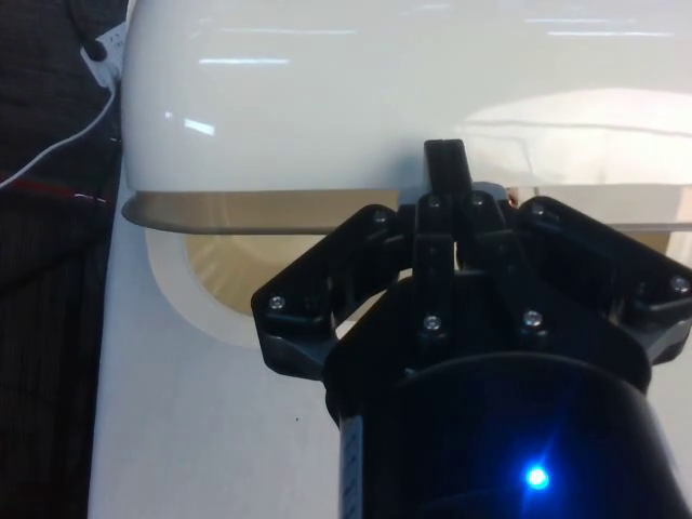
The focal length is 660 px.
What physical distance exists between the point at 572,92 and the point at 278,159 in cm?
12.1

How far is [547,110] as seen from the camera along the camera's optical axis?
10.41 inches

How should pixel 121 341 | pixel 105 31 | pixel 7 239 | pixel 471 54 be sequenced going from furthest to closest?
pixel 7 239
pixel 105 31
pixel 121 341
pixel 471 54

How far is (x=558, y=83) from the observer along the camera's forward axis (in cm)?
26.2

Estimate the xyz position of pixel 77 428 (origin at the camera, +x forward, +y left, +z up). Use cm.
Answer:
(150.5, 61.4, -35.8)

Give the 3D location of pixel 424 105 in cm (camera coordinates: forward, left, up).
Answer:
(26.4, -3.1, 6.6)

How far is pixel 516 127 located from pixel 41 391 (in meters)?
1.466

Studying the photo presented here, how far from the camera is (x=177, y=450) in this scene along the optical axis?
608mm

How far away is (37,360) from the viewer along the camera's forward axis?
4.797 ft

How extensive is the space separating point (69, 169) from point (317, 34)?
1231 mm

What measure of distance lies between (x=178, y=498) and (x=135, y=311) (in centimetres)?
18.6

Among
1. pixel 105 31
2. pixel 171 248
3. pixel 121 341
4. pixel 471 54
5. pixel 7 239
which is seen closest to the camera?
pixel 471 54

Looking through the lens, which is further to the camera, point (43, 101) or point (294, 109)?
point (43, 101)

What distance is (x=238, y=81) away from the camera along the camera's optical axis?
264 mm

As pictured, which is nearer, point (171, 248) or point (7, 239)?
point (171, 248)

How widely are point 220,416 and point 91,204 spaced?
917mm

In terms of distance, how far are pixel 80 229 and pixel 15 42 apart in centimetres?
38.4

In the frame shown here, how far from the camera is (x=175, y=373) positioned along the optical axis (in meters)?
0.588

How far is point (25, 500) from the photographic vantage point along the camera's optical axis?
155.7 centimetres

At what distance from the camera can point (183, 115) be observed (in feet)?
0.886

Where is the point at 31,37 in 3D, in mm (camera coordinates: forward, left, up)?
(1300, 620, 458)

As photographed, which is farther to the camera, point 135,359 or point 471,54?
point 135,359

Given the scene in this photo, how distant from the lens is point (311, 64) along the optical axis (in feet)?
0.858
